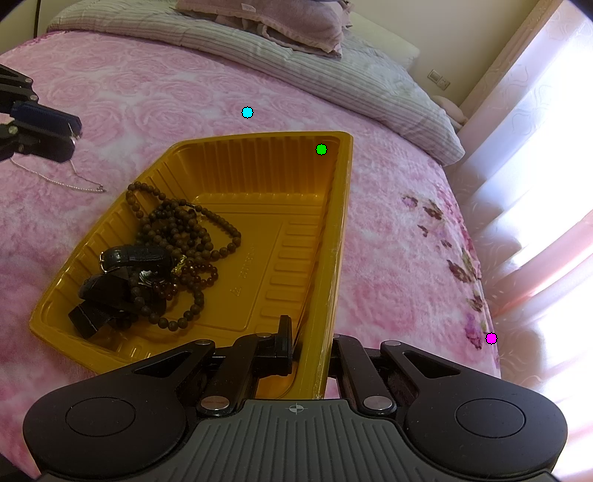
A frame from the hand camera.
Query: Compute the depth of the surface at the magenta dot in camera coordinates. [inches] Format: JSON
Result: {"answer_in": 14.8}
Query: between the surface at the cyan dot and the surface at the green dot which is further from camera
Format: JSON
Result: {"answer": "surface at the cyan dot"}
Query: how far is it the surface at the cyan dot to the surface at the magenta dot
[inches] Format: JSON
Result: {"answer_in": 23.7}
